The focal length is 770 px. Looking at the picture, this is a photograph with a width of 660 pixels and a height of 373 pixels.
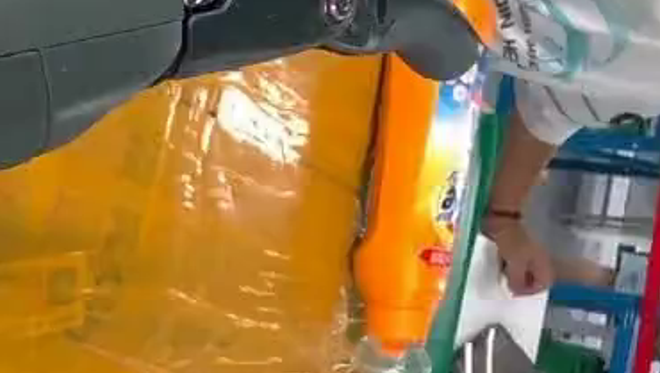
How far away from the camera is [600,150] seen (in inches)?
97.23

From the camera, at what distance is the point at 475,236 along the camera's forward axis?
0.88m

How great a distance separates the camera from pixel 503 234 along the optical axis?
0.95m

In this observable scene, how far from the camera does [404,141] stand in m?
0.55
